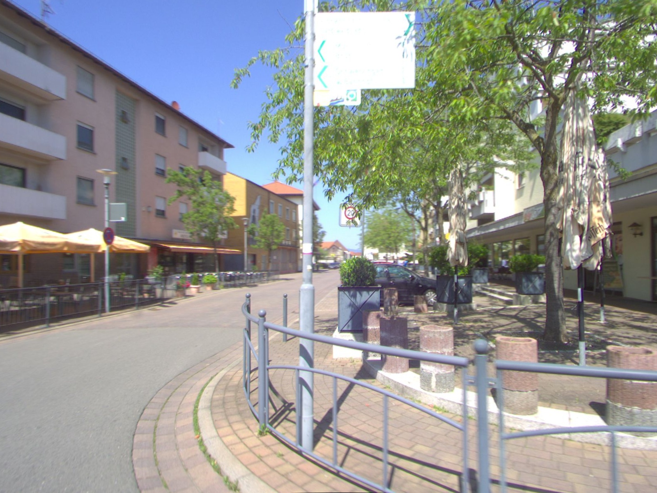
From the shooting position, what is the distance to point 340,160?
5.75 m

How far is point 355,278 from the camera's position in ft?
20.9

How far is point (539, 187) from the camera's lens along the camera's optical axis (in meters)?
19.8

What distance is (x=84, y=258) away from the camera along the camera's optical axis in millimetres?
24349

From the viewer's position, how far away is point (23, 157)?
62.3ft

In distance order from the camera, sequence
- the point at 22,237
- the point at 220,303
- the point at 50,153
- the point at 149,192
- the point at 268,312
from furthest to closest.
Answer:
the point at 149,192 → the point at 50,153 → the point at 220,303 → the point at 268,312 → the point at 22,237

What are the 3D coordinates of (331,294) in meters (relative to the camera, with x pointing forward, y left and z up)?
(19.47, -0.16, -2.25)

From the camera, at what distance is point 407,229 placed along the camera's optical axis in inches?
1811

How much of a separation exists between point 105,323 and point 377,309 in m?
8.75

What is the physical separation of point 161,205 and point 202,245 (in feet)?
19.2

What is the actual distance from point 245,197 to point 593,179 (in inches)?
1596

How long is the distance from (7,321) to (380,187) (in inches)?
439

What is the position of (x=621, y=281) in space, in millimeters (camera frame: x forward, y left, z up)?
(12820, -9528, -1082)

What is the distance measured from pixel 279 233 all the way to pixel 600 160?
3446 cm

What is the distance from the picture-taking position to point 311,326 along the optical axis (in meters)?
9.62

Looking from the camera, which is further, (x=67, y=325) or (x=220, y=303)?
(x=220, y=303)

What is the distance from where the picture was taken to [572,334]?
7.06 m

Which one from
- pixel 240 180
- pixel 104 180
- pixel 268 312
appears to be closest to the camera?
pixel 268 312

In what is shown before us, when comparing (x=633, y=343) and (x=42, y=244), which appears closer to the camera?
(x=633, y=343)

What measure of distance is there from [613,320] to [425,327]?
4055mm

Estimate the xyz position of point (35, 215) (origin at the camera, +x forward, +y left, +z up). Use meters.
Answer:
(18.81, 13.38, 1.33)

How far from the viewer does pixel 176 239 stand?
30.4 metres

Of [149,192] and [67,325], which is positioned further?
[149,192]
